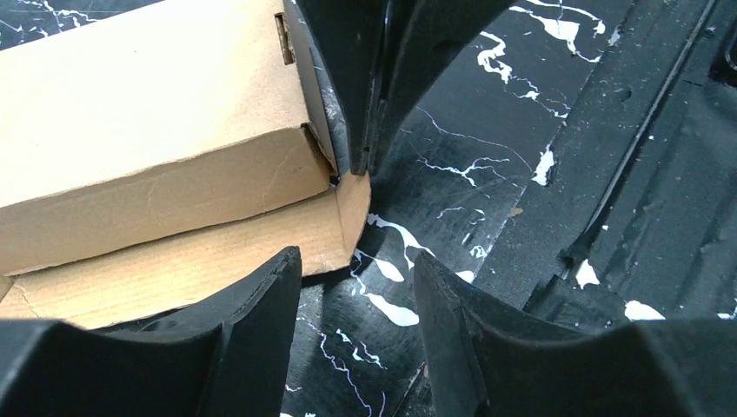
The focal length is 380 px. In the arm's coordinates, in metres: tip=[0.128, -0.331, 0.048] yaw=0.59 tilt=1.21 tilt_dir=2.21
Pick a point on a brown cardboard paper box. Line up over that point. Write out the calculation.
Brown cardboard paper box: at (164, 139)
Going straight down, the gripper lands at: (364, 271)
Gap right in the image ≈ -0.073 m
Gap up in the image ≈ 0.043 m
Image right, in the arm's axes = (cos(yaw), sin(yaw)) = (cos(0.59), sin(0.59)) = (0.831, 0.556)
Image up, in the arm's axes = (-sin(yaw), cos(yaw)) = (-0.556, 0.831)
Move = gap right × image right + gap up × image up = -0.073 × (0.831, 0.556) + 0.043 × (-0.556, 0.831) = (-0.085, -0.005) m
Goal = tip + move = (0.128, -0.331) + (-0.085, -0.005) = (0.043, -0.336) m
Distance to move = √((-0.085)² + (-0.005)²) = 0.085 m
Already lined up (within 0.02 m)? 0.085 ≥ 0.02, so no
